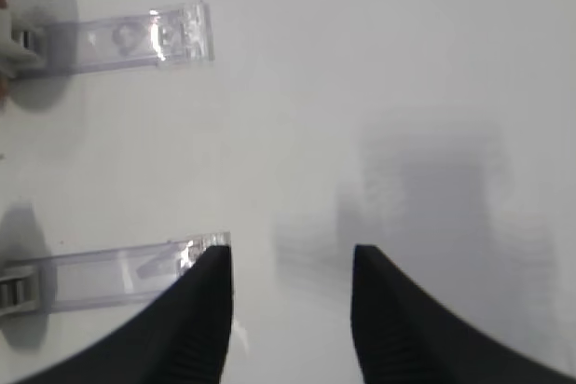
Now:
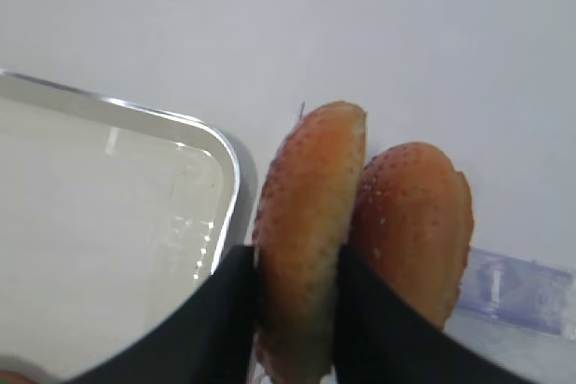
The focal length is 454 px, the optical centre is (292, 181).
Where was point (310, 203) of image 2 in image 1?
out of view
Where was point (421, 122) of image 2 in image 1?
out of view
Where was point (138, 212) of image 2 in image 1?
out of view
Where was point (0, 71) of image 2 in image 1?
out of view
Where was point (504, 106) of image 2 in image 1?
out of view
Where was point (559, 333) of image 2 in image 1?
[186, 61]
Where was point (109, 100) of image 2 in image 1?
out of view
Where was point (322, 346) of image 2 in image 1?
out of view
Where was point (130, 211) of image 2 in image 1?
out of view
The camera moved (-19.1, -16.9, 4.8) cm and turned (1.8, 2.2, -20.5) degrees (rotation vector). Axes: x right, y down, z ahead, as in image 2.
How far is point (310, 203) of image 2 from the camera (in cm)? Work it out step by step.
Same point in image 1: out of view, so can't triangulate
Depth ~ 10.8 cm
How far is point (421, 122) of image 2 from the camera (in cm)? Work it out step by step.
Same point in image 1: out of view, so can't triangulate
Depth ~ 25.1 cm
